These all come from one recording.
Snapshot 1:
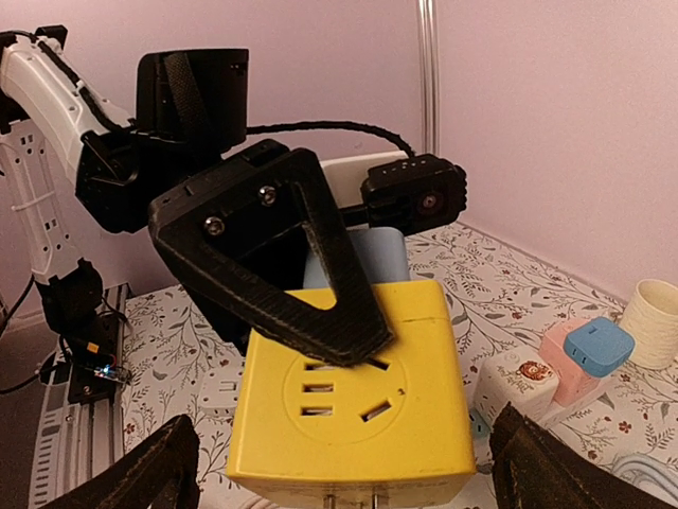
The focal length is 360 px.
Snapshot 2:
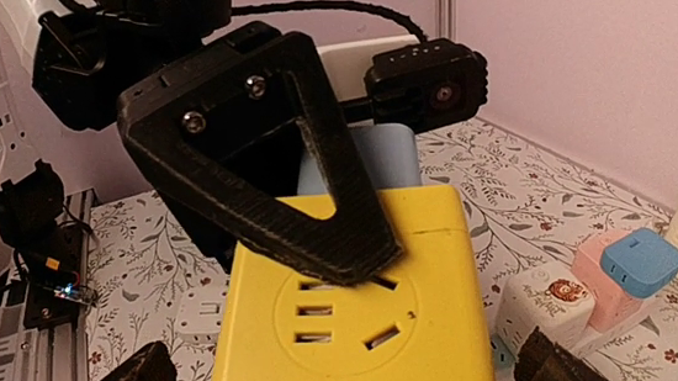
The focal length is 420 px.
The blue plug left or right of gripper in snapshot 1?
right

